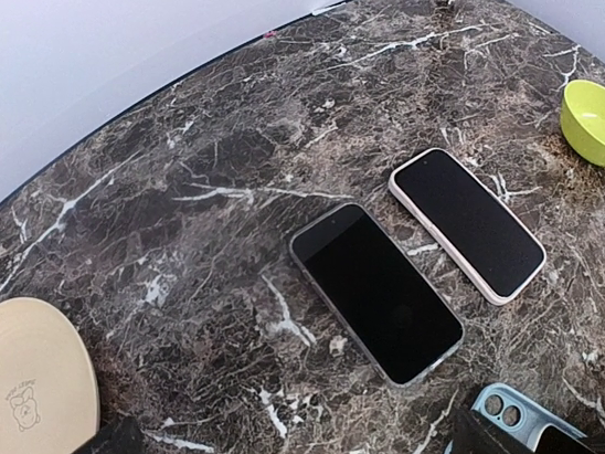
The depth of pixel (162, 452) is 23.8 centimeters.
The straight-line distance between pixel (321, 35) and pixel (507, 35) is 28.4 centimeters.
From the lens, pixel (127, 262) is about 32.2 centimeters away.
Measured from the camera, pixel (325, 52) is 45.2 centimeters away.
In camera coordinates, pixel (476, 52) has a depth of 44.4 centimeters.
